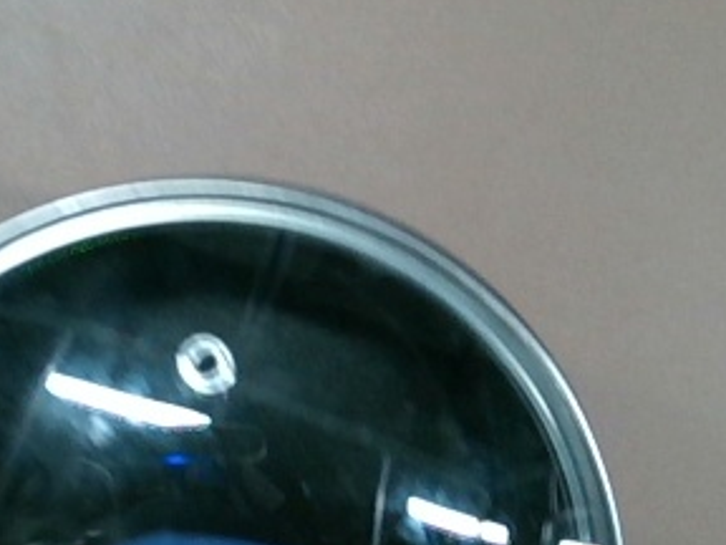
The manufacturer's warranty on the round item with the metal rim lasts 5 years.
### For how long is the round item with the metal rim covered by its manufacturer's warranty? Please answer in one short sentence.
The manufacturer's warranty lasts 5 years.

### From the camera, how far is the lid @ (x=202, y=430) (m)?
Depth: 0.178 meters.

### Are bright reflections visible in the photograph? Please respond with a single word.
Yes

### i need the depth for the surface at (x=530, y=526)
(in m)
Maybe 0.189 meters.

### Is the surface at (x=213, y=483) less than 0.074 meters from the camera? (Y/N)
N

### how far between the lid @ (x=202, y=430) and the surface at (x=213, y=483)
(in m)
roughly 0.010 meters

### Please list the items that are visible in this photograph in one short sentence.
A glass lid with a metal rim and a plain brownish-grey surface are visible.

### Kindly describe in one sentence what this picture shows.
The picture shows part of a round, dark-looking glass lid with a silver metal rim and a small ringed vent hole, set against a plain brownish-grey surface, with bright lights reflected in the glass.

